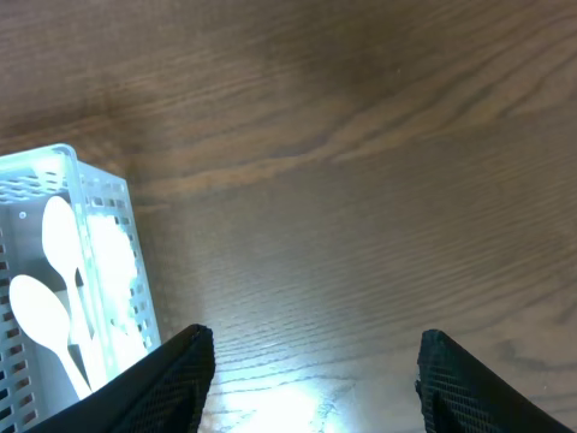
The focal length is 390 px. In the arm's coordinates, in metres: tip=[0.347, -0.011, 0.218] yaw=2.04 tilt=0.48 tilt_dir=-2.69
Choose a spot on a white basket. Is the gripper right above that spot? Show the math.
White basket: pixel (0, 383)
Where the gripper would land: (312, 272)
Error right in the picture ≈ -0.229 m
Error up in the picture ≈ -0.081 m
Picture right, in the arm's axes = (cos(yaw), sin(yaw)) = (cos(2.04), sin(2.04)) = (-0.452, 0.892)
Picture up, in the arm's axes = (-sin(yaw), cos(yaw)) = (-0.892, -0.452)
Move = error right * picture right + error up * picture up = -0.229 * (-0.452, 0.892) + (-0.081) * (-0.892, -0.452) = (0.176, -0.168) m
New position = tip + move = (0.347, -0.011) + (0.176, -0.168) = (0.523, -0.179) m
Distance to move = sqrt(0.176^2 + (-0.168)^2) = 0.243 m
Lined up (within 0.02 m)? 0.243 >= 0.02, so no
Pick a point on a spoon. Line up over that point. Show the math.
Spoon: pixel (41, 314)
Where the gripper would land: (312, 272)
Error right in the picture ≈ -0.212 m
Error up in the picture ≈ -0.034 m
Picture right, in the arm's axes = (cos(yaw), sin(yaw)) = (cos(2.04), sin(2.04)) = (-0.452, 0.892)
Picture up, in the arm's axes = (-sin(yaw), cos(yaw)) = (-0.892, -0.452)
Move = error right * picture right + error up * picture up = -0.212 * (-0.452, 0.892) + (-0.034) * (-0.892, -0.452) = (0.126, -0.174) m
New position = tip + move = (0.347, -0.011) + (0.126, -0.174) = (0.473, -0.185) m
Distance to move = sqrt(0.126^2 + (-0.174)^2) = 0.215 m
Lined up to begin with (within 0.02 m)? 0.215 >= 0.02, so no
